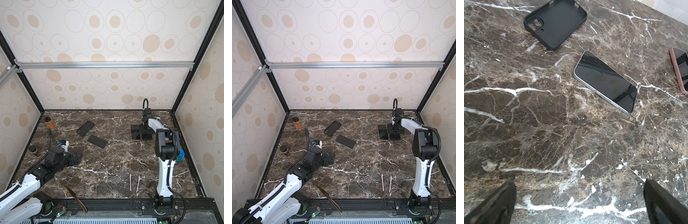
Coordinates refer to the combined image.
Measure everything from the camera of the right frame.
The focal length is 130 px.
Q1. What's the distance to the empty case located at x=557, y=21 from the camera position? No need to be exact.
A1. Looks like 27 cm.

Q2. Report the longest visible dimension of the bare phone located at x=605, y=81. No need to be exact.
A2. 15 cm or so.

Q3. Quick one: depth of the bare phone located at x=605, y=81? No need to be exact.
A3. That's 27 cm.

